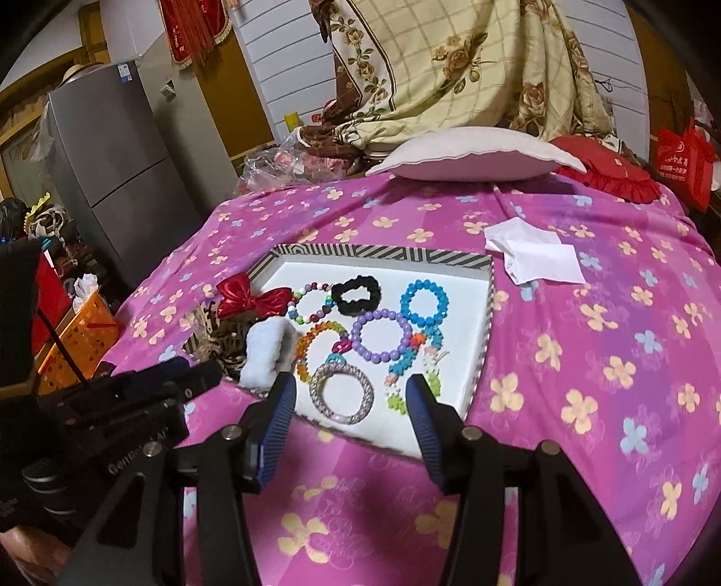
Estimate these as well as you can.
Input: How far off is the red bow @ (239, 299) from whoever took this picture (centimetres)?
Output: 34.9
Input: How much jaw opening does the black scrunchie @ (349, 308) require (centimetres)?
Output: 5.6
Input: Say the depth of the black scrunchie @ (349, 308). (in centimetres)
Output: 31.7
